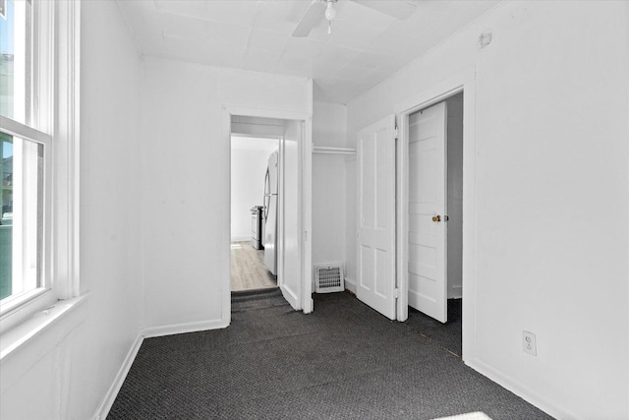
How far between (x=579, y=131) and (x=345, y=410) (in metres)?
1.89

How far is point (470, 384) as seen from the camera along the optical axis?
1982 millimetres

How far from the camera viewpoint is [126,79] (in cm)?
223

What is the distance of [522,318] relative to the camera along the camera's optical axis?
188 centimetres

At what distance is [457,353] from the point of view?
2387mm

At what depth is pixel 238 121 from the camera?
3686mm

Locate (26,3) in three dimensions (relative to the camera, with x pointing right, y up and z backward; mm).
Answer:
(-1065, 762, -1179)

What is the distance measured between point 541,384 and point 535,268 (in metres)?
0.63

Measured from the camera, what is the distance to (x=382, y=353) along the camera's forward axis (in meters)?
2.39

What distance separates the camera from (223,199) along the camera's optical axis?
9.67 feet

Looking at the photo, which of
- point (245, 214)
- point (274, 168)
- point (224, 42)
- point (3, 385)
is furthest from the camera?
point (245, 214)

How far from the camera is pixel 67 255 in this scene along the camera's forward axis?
4.40 ft

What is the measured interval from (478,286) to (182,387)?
6.62 ft

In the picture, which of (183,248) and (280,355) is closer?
(280,355)

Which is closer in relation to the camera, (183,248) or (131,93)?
(131,93)

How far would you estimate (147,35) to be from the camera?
239cm

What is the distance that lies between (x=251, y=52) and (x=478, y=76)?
1758 mm

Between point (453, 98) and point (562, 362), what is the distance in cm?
279

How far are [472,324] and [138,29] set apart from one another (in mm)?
3155

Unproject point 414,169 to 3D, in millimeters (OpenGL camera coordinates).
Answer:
(1041, 421, -3334)

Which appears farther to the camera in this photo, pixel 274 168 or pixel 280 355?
pixel 274 168

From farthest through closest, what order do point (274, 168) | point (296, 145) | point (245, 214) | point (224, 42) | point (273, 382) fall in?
point (245, 214) → point (274, 168) → point (296, 145) → point (224, 42) → point (273, 382)

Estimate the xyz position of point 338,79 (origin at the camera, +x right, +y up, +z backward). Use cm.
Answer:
(24, 133, -325)
